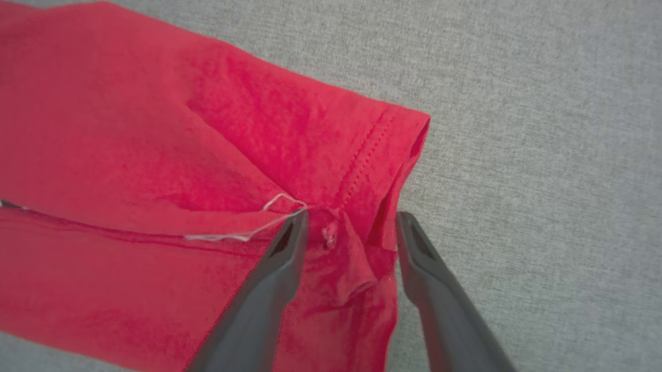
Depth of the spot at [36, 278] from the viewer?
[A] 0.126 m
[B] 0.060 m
[A] 0.126 m
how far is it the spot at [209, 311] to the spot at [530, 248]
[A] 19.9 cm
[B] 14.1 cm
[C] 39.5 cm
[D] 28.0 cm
[B] 14.1 cm
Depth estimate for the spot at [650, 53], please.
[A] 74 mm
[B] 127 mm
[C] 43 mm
[B] 127 mm
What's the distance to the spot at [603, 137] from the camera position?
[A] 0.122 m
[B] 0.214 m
[A] 0.122 m
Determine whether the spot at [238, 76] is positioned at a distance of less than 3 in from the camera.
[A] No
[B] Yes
[A] No
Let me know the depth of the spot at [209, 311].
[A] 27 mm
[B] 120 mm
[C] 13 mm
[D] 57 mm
[B] 120 mm
